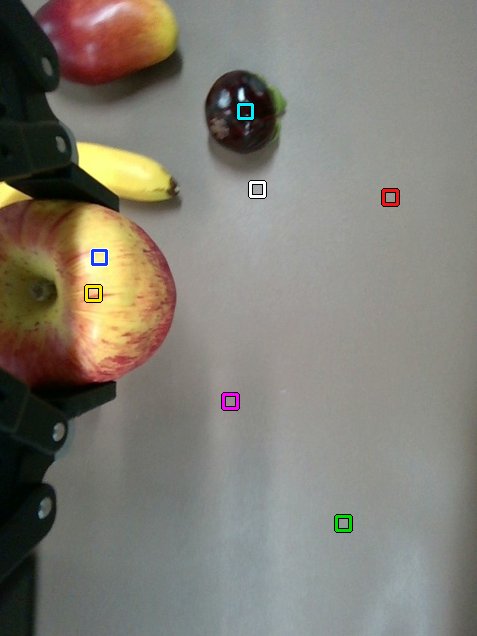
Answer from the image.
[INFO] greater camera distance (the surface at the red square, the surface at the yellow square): the surface at the red square
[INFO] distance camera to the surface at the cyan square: 0.298 metres
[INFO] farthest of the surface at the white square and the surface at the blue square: the surface at the white square
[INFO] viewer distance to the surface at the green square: 0.336 metres
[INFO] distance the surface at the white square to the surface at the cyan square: 0.066 metres
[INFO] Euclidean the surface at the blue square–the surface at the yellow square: 0.011 metres
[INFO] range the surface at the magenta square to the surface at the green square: 0.145 metres
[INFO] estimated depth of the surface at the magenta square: 0.343 metres
